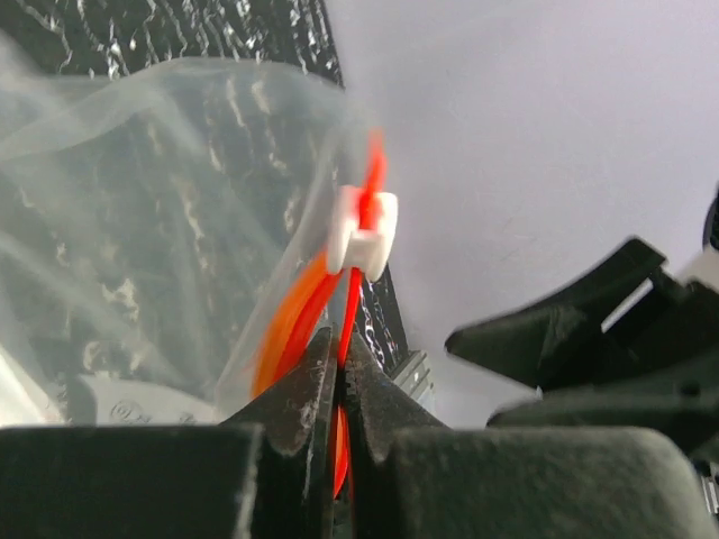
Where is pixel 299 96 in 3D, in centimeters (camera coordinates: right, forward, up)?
(-8.1, 64.8, 23.2)

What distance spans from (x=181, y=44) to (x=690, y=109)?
622mm

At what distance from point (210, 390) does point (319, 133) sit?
1.289 ft

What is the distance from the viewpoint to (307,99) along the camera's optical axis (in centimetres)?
66.3

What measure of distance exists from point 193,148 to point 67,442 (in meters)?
0.47

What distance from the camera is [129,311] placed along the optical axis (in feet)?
1.24

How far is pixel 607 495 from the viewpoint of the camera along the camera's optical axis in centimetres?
3.1

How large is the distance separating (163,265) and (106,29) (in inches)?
7.84

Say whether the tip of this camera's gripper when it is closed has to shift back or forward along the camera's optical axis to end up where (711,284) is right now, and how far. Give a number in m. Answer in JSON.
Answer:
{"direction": "forward", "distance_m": 0.089}

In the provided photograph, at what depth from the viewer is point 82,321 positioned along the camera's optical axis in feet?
1.11

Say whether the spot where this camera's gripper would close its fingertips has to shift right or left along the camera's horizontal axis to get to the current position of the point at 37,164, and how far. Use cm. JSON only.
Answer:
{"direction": "left", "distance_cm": 21.6}

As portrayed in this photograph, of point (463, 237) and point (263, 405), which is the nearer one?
point (263, 405)

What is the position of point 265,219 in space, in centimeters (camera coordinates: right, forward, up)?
(-10.6, 54.8, 5.6)

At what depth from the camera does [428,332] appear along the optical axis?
2.808 ft

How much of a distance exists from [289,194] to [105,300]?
281mm

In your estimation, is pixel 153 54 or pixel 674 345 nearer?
pixel 674 345

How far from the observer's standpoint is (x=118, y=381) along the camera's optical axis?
1.178 feet

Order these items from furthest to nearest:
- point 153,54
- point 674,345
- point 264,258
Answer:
point 264,258, point 153,54, point 674,345

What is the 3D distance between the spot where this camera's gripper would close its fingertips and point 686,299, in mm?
189

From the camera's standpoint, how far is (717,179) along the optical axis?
2.088 feet

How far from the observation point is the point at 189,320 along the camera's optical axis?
0.43 metres

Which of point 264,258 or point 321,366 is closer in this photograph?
point 321,366

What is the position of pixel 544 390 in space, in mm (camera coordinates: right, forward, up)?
(104, 275, -68)

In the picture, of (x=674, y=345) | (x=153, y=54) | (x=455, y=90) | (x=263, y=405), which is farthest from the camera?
(x=455, y=90)

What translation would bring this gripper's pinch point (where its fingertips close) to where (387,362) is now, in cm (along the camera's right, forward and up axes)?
(4.8, 60.6, -12.4)

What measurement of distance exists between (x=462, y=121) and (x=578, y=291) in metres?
0.56

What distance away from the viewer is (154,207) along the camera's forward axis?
1.356 feet
